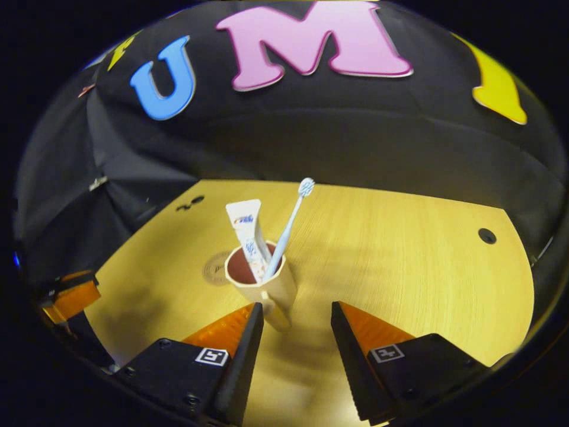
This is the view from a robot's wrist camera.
how far between the surface at (393,180) and the surface at (278,183)
Spell it out.
Answer: three hundred twenty-seven millimetres
the depth at the surface at (393,180)? Spell it out.
Answer: three hundred ninety-five millimetres
camera to the surface at (341,346) distance pls
Spell it out.
Answer: eighty-nine millimetres
Where along the depth axis is the surface at (278,183), counting from the camera? Spell it out.
Answer: five hundred seventy millimetres
What depth would a depth sensor at the camera report for the surface at (202,267)? Spell it out.
Answer: three hundred forty-one millimetres
Work out how far the surface at (416,223) is from the camera's viewpoint. Spell it out.
Answer: three hundred seventeen millimetres
